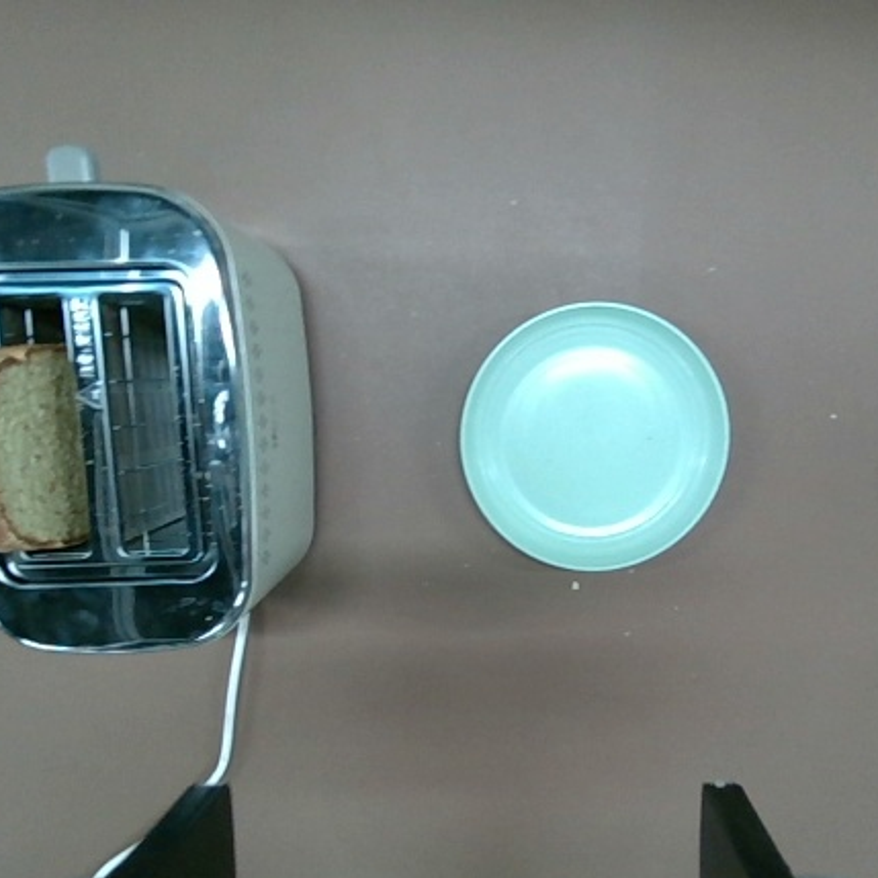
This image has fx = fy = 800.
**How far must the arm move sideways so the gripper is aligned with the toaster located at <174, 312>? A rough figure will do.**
About 7 in left, I think.

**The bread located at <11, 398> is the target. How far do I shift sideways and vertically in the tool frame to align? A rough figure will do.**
You'd move 9 in left and 4 in up.

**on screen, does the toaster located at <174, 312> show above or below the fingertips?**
The toaster located at <174, 312> appears above the fingertips in the photo.

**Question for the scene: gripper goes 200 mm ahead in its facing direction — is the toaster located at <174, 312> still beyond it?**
yes

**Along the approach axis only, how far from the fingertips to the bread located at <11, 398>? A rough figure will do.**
9 in forward.

